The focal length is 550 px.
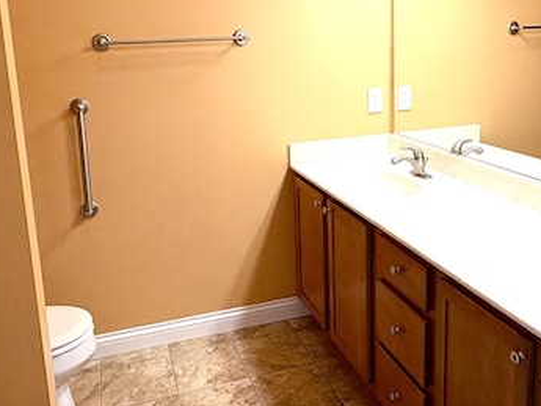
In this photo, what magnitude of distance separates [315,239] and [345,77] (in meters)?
0.76

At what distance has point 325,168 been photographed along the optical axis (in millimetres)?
2414

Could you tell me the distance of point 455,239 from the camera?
154cm

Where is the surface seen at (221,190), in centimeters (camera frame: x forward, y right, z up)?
(247, -21, 6)

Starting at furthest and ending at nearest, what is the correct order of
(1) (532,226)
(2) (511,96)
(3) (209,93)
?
1. (3) (209,93)
2. (2) (511,96)
3. (1) (532,226)

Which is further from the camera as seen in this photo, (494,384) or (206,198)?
(206,198)

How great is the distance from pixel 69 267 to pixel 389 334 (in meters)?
1.37

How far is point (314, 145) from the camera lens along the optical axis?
2.51m

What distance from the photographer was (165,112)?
2.30 m

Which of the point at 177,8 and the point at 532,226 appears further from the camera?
the point at 177,8

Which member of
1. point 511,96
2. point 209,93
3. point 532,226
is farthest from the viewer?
point 209,93

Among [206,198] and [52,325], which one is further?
[206,198]

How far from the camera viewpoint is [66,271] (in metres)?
2.39

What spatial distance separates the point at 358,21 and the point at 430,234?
124cm

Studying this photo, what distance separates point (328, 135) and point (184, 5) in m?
0.87

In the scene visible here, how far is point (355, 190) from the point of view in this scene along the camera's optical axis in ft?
6.89

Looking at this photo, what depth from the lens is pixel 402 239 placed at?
1562 millimetres

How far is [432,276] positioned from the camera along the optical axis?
1463mm

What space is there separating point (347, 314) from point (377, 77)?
110 cm

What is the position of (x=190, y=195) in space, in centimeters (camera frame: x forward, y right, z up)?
(244, -35, 4)

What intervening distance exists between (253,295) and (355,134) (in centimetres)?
91

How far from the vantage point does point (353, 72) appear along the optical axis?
247 centimetres

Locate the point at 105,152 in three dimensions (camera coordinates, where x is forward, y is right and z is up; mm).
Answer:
(2279, -672, 214)
